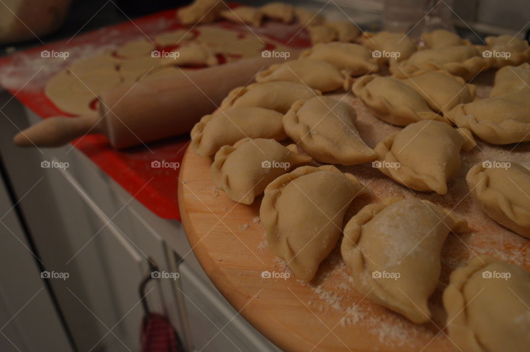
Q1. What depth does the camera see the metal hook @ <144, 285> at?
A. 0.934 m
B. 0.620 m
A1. B

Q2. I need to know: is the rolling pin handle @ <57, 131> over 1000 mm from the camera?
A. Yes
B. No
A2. B

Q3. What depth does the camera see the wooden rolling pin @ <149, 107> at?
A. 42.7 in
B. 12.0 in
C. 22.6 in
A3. C

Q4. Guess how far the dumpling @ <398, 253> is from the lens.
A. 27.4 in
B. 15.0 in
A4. B

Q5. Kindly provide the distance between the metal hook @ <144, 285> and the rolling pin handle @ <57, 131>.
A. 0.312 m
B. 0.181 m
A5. B

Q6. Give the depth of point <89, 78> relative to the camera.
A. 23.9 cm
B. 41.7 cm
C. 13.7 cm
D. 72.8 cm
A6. D

